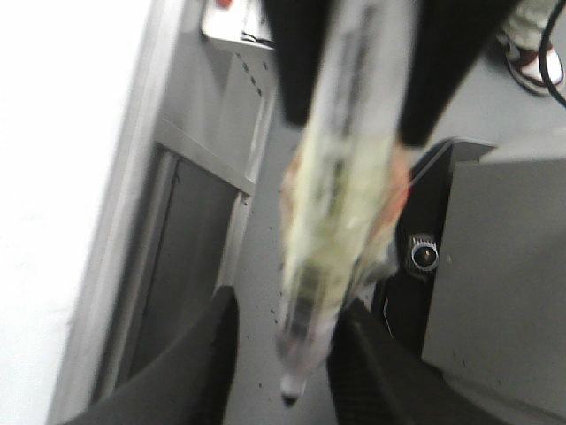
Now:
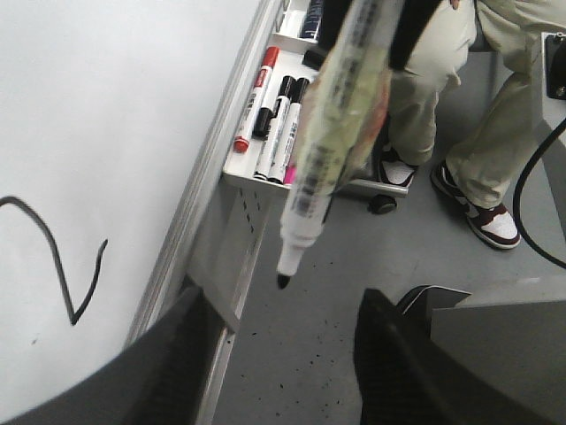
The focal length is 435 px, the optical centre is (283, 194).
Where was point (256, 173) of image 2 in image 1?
[242, 33]
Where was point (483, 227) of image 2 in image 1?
[524, 72]
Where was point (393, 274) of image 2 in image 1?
hidden
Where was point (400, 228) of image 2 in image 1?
hidden
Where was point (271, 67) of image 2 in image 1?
out of view
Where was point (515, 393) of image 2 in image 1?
[524, 245]
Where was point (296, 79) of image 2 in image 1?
out of view
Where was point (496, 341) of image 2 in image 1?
[513, 195]
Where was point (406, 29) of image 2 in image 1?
moved
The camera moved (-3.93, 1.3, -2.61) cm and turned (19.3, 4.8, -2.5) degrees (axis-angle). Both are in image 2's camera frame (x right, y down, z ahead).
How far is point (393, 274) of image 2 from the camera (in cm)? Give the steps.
Match in image 1: hidden, so can't triangulate
Depth ≈ 110.7 cm
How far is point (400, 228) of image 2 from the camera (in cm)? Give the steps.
Match in image 1: hidden, so can't triangulate
Depth ≈ 116.4 cm
